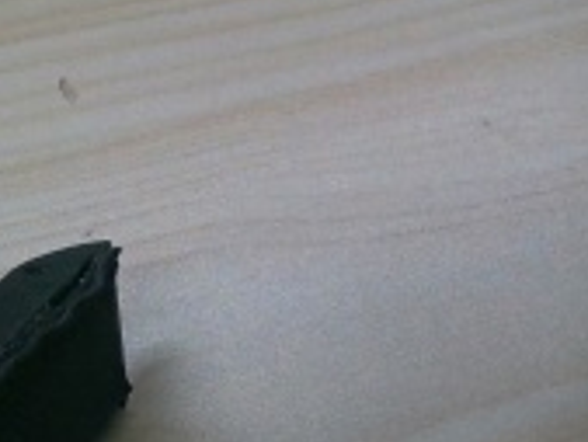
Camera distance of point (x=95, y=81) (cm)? 13.4
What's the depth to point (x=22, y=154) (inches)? 5.0
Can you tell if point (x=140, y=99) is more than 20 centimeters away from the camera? nope
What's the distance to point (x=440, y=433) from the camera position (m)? 0.100
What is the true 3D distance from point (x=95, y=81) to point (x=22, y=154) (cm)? 1.8
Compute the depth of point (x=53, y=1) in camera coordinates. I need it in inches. 5.7
